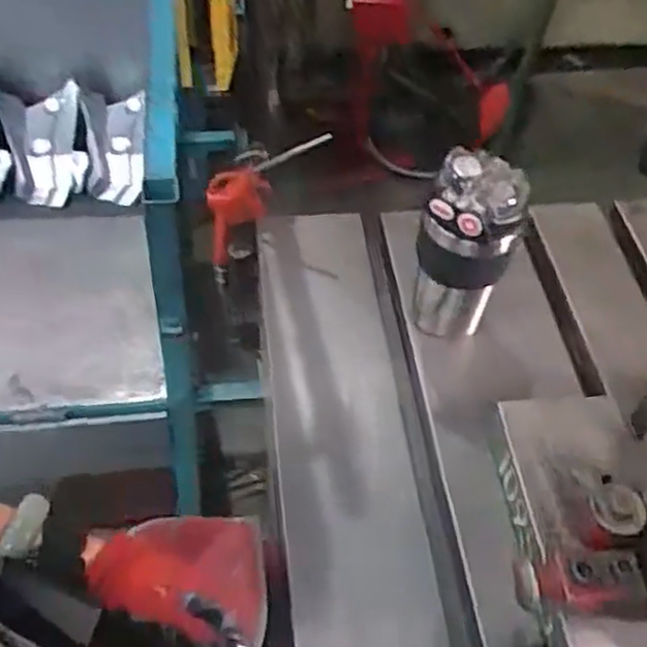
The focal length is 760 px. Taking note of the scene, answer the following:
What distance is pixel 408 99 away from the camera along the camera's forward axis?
208.9 centimetres

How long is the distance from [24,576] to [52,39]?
3.278 ft

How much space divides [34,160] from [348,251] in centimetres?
68.0

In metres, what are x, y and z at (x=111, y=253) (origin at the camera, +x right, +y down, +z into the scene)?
(-0.332, -0.109, 1.184)

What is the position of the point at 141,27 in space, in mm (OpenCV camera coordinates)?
(-274, -444, 1129)

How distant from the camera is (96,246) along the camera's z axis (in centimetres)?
119.3

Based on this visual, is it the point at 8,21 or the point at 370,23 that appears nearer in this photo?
the point at 8,21

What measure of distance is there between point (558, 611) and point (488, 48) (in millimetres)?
1756

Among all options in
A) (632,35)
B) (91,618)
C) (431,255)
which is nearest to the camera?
(91,618)

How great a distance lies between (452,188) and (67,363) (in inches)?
27.15

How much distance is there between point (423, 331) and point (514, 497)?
18.3 centimetres

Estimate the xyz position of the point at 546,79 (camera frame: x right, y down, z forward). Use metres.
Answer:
(0.640, -0.703, 2.192)

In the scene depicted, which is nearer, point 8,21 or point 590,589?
point 590,589

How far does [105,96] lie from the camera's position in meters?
1.218

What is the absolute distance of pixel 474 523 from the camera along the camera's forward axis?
0.665 meters

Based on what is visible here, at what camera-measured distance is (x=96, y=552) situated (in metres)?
0.474

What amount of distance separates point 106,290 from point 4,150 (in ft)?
0.916

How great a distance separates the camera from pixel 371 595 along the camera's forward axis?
0.728m

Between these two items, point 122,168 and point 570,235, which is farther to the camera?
point 122,168

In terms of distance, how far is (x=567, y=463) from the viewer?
2.014 feet

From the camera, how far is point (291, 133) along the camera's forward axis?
2.093 meters

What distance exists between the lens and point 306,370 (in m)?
0.798

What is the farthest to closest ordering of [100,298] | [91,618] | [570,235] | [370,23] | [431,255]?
[370,23] → [100,298] → [570,235] → [431,255] → [91,618]
